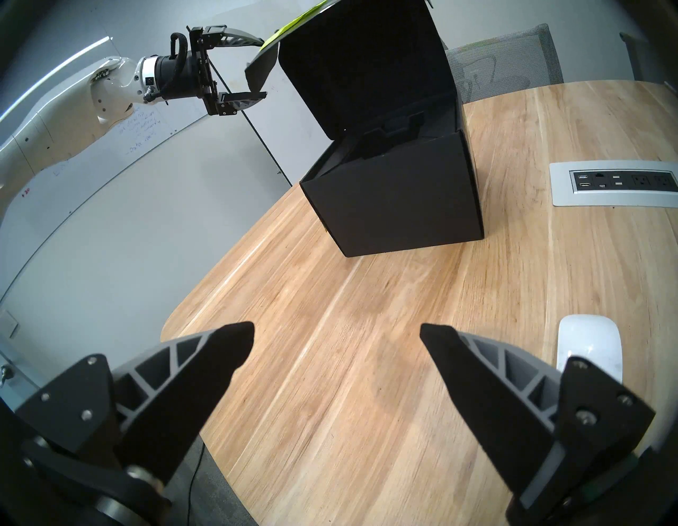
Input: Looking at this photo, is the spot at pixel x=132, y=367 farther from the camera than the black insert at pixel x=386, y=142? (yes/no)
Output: No.
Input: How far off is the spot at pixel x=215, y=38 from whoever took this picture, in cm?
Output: 31.3
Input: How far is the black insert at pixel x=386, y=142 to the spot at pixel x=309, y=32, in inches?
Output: 8.8
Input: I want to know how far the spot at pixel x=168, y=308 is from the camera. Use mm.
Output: 1728
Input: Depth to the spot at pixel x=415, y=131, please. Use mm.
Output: 409
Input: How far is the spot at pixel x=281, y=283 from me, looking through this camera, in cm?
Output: 49.8
